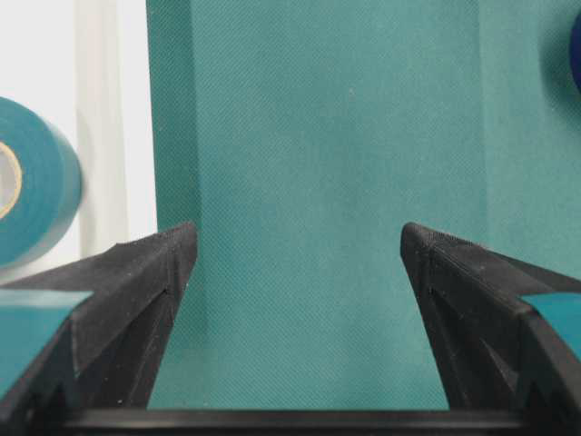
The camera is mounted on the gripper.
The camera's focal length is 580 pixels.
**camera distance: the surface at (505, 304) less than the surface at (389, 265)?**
Yes.

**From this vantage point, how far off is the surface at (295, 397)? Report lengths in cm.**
23.6 centimeters.

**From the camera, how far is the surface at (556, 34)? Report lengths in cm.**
24.9 centimeters.

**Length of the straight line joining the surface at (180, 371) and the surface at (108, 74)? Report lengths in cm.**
12.8 centimeters.

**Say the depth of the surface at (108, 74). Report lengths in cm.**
24.6 centimeters.

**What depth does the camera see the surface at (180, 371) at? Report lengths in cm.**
23.7 centimeters.

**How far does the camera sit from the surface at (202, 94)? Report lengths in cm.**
24.7 centimeters.

